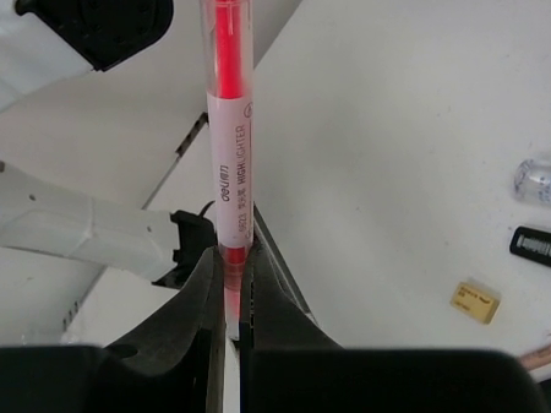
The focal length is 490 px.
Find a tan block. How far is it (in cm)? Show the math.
Location: (478, 302)
Edge pixels: (457, 289), (495, 312)
Size in pixels = sqrt((495 - 457)**2 + (312 - 289)**2) = 44 px
Physical size ~ 3.4 cm
Depth = focal length * physical size / size in pixels = 490 * 3.4 / 44 = 37.9 cm
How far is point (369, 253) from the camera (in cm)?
50.5
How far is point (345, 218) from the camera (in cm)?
54.0
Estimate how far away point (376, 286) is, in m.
0.487
